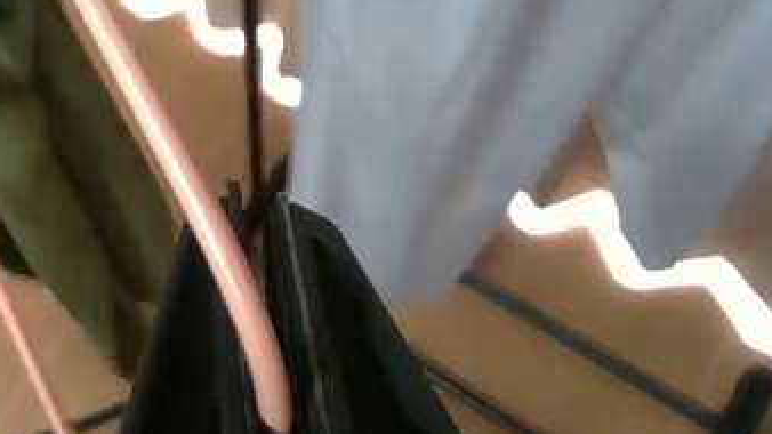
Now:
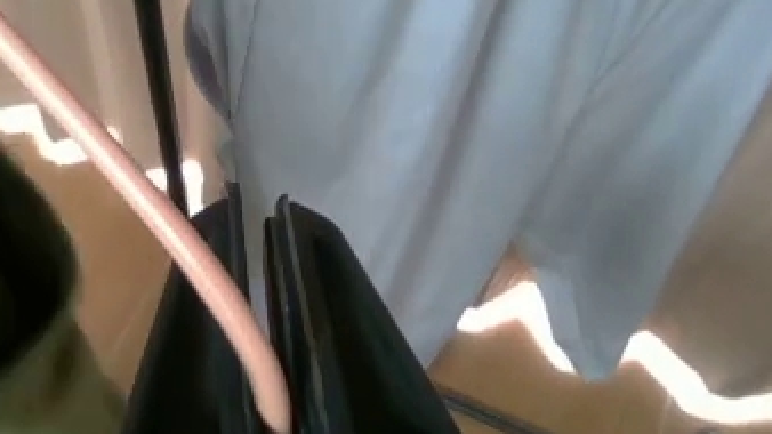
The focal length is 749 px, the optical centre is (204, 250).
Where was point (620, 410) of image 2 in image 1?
[677, 331]
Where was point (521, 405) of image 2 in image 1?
[573, 312]
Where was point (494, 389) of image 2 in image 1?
[548, 292]
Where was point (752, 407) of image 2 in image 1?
out of view
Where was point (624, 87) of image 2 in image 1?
out of view
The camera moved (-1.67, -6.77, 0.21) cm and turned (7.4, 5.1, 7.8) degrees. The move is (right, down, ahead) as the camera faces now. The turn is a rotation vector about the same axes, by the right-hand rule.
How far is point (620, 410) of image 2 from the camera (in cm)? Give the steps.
Match in image 1: (677, 331)
Lens distortion: small
Corrected for the turn = (677, 331) rotated by (-7.4, -5.1, -7.8) degrees = (608, 365)
Parallax in y = 365 - 410 = -45 px
Pixels from centre = 365 - 250 = 115 px
Depth = (focal length × move down - pixels from centre × move ahead) / parallax = (749 × (-6.77) - 115 × 0.21) / (-45) = (-5070.73 - 24.15) / (-45) = -5094.88 / (-45) = 113.2 cm
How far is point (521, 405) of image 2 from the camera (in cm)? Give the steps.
Match in image 1: (573, 312)
Lens distortion: small
Corrected for the turn = (573, 312) rotated by (-7.4, -5.1, -7.8) degrees = (509, 361)
Parallax in y = 361 - 405 = -44 px
Pixels from centre = 361 - 250 = 111 px
Depth = (focal length × move down - pixels from centre × move ahead) / parallax = (749 × (-6.77) - 111 × 0.21) / (-44) = (-5070.73 - 23.31) / (-44) = -5094.04 / (-44) = 115.8 cm
